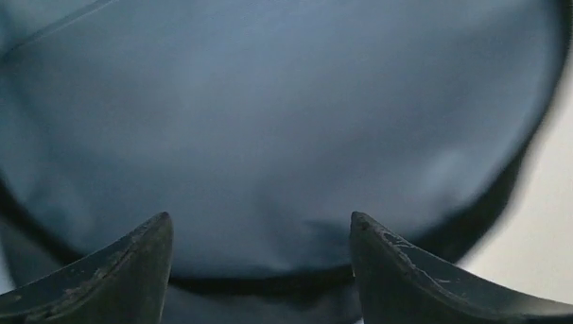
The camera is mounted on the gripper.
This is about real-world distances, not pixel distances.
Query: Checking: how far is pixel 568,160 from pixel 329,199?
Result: 171 mm
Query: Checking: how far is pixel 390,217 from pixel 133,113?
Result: 157 mm
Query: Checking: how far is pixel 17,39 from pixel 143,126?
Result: 73 mm
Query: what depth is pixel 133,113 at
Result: 215 mm
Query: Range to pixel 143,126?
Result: 218 mm
